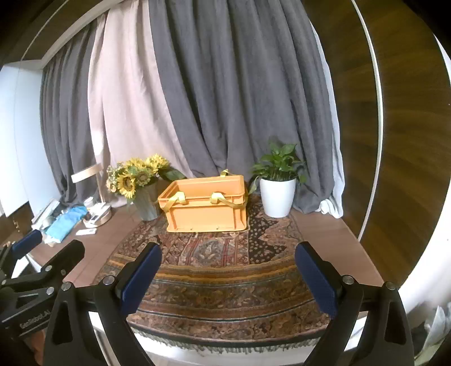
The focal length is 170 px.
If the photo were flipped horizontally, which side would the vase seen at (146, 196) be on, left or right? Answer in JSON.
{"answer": "right"}
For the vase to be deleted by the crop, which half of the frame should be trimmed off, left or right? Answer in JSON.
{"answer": "left"}
